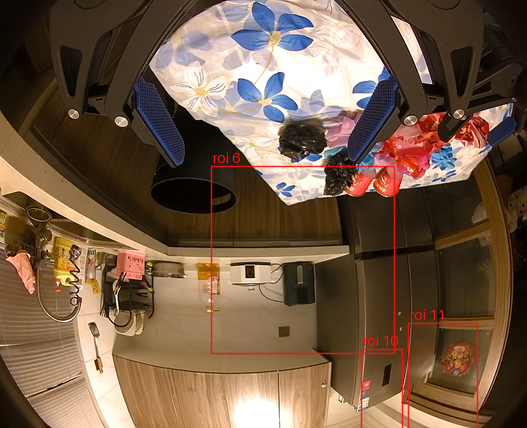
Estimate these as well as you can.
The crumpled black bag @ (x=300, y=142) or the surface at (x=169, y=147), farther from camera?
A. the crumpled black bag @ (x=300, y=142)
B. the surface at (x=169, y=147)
A
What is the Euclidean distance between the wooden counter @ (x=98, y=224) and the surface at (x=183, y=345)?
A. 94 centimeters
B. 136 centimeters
B
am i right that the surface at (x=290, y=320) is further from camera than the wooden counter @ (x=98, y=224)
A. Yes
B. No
A
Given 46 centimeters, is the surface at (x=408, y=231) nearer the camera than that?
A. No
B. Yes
A
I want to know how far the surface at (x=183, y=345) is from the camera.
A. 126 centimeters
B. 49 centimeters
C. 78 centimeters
A
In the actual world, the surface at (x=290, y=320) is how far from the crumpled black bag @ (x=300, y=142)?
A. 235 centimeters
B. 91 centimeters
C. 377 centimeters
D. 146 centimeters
D
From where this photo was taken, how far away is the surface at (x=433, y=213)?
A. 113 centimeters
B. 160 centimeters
A
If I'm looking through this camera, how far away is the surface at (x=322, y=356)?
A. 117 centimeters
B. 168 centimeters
A
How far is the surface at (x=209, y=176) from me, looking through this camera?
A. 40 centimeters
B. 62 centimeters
A
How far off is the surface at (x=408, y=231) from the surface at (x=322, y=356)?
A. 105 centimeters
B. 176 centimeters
A
